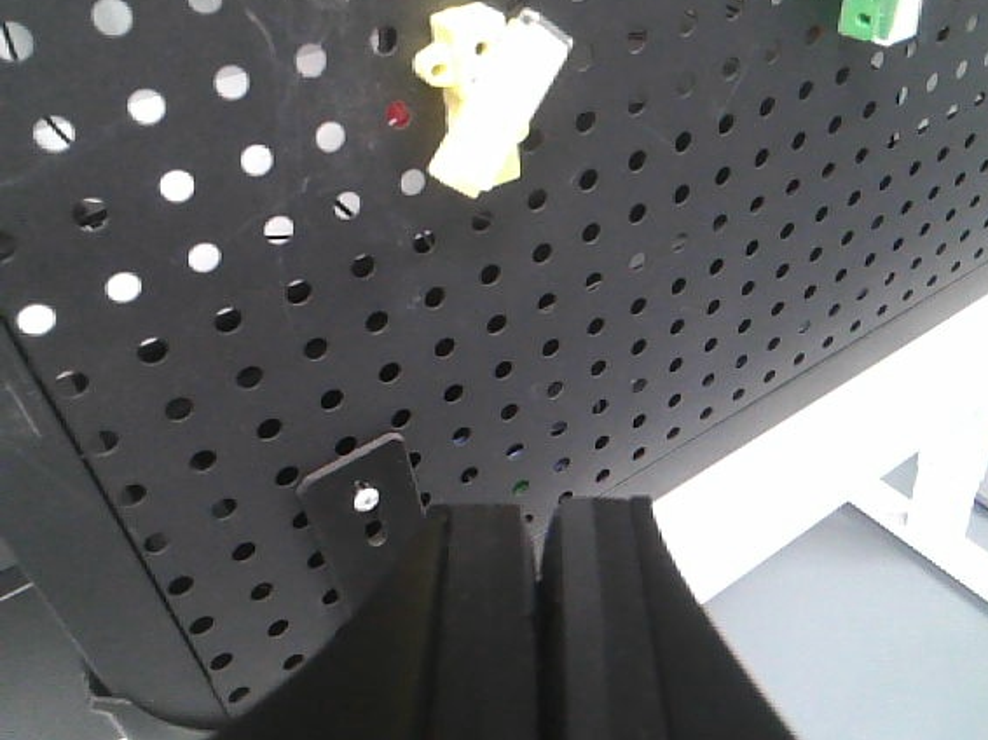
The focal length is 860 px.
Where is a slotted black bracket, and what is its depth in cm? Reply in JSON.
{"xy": [362, 540], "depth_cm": 23.5}
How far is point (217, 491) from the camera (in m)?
0.205
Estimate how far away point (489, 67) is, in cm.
18.1
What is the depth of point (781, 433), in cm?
34.2
